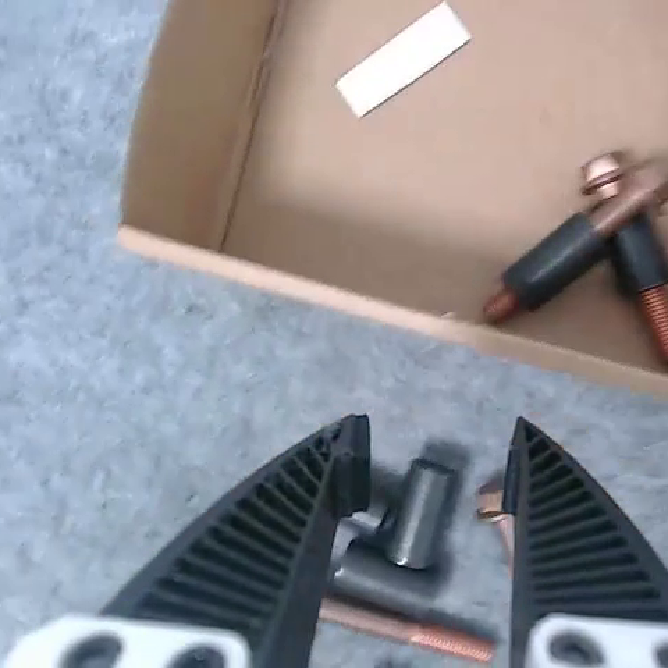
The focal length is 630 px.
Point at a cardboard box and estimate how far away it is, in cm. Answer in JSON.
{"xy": [184, 155], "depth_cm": 21.0}
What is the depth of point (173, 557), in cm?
8.7
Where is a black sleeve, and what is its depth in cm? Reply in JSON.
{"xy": [422, 512], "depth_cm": 21.9}
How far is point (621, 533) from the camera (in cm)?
9.5
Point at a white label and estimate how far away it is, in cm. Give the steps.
Pixel: (404, 60)
Edge pixels: (388, 41), (416, 79)
Span in pixels = √((416 - 388)² + (79 - 41)²) = 47 px
Real span ≈ 1.9 cm
Depth = focal length · real span / span in pixels = 630 · 1.9 / 47 = 25.5 cm
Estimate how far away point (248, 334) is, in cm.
24.5
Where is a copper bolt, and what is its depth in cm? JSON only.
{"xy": [408, 633], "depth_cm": 22.2}
